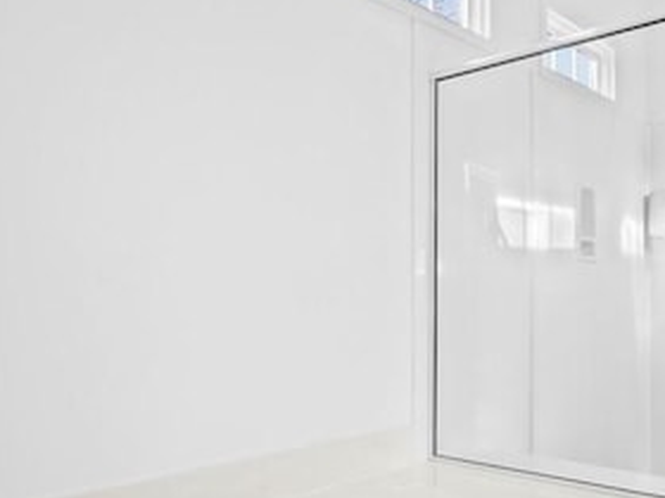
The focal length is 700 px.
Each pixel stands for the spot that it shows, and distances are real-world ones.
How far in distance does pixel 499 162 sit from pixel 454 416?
2.94 feet

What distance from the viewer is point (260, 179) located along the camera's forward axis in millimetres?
2002

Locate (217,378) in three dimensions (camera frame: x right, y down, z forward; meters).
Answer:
(-0.28, 0.34, 1.89)

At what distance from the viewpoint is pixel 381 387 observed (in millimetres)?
2272

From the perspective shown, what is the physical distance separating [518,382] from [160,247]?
1245 millimetres

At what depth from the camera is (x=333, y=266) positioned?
7.10 ft

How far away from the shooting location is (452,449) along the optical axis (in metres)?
2.35

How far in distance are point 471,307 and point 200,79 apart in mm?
1123

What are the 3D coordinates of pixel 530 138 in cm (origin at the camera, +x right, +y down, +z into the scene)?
(69, -38, 238)

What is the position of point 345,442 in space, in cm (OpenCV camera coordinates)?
(5, 59, 215)

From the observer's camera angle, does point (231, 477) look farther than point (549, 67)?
No

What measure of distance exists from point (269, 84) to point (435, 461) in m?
1.33

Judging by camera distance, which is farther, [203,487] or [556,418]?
[556,418]

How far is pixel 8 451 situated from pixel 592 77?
1876mm

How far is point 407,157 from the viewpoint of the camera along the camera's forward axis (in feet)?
7.87

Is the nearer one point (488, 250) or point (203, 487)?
point (203, 487)

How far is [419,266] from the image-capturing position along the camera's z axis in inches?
95.1

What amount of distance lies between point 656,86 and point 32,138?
160 centimetres

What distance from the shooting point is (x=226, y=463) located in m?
1.89

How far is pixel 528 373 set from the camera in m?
2.33

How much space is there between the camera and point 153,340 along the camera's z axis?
5.88 feet
